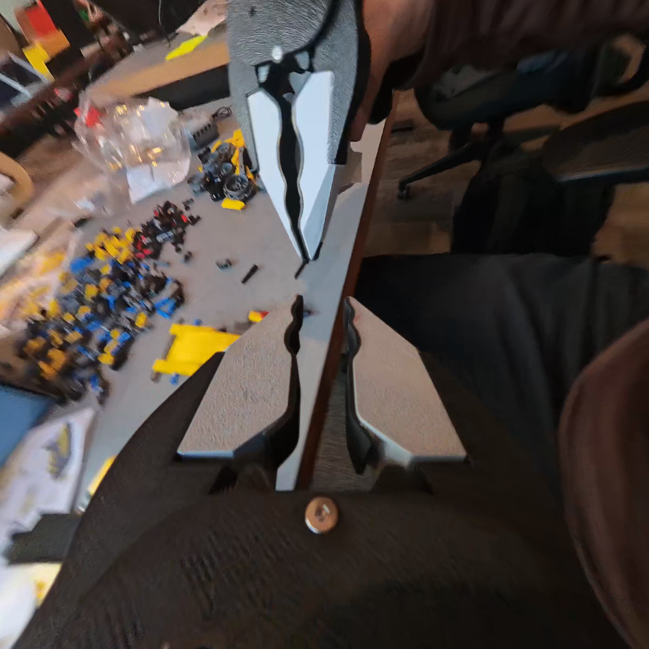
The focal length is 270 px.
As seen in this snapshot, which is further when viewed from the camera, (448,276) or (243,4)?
(448,276)

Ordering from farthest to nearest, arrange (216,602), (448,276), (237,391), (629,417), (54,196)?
1. (54,196)
2. (448,276)
3. (629,417)
4. (237,391)
5. (216,602)

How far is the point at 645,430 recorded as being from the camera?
0.529 ft

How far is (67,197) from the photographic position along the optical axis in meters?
0.43

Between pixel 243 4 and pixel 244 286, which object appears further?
pixel 244 286

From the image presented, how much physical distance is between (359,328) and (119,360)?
26.5 cm

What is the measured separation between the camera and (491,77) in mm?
711

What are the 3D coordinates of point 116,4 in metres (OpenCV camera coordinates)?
(-0.524, -0.805, 0.685)

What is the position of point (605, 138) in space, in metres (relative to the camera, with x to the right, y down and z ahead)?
(0.236, -0.156, 0.229)

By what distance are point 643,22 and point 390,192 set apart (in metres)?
1.20

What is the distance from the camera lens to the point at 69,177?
0.63 meters

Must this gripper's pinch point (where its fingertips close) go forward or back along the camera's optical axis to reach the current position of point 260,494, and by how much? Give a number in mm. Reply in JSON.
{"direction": "back", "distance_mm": 100}

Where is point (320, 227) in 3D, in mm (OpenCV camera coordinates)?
(-2, -65, 182)

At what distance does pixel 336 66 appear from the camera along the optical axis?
13.5cm

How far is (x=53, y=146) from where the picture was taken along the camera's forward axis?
3.52 meters

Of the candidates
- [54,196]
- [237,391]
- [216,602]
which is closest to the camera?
[216,602]

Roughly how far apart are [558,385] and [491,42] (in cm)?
27.3

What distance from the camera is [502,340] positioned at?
0.857 ft

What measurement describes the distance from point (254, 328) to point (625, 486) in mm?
236

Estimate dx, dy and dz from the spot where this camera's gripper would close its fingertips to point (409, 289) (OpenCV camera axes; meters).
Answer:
(0.105, -0.028, 0.183)

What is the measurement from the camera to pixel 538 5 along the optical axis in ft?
0.59

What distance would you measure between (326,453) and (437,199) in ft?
3.69

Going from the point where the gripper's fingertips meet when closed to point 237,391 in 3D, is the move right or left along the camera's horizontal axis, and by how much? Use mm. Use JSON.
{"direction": "left", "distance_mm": 25}

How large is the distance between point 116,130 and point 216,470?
607 millimetres

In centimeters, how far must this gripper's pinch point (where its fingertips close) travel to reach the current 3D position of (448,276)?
21.8

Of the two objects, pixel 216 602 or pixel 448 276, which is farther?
pixel 448 276

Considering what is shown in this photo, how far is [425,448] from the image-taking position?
65mm
